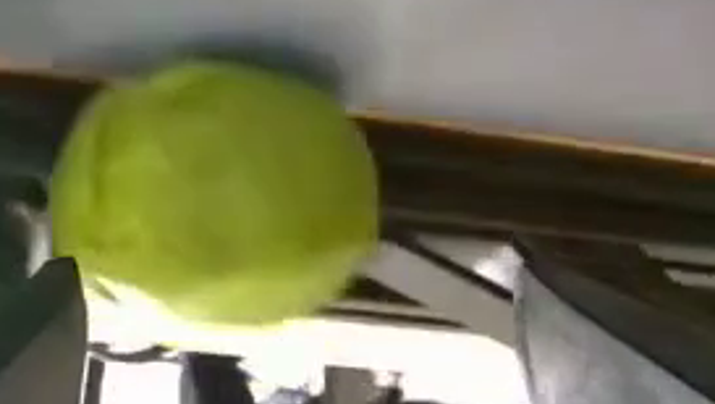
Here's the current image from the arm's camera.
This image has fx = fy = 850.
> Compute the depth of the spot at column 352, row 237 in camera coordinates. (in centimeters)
~14.5 cm
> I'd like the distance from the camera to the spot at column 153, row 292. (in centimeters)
~13.3 cm
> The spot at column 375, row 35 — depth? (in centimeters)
~13.9 cm
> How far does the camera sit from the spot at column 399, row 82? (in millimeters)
~152 mm
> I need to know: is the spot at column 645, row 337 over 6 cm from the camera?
Yes
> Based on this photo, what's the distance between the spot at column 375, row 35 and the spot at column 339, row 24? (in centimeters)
~0.7 cm
